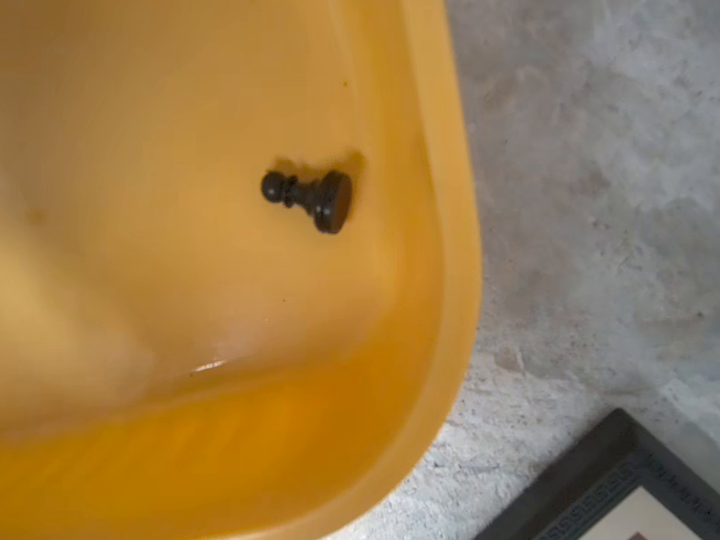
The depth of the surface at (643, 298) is 0.135m.
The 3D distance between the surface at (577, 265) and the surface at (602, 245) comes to 0.008m.
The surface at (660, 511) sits 0.123m from the camera.
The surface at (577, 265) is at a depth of 0.136m.
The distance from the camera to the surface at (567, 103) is 0.133m.
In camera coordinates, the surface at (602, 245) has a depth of 0.135m.
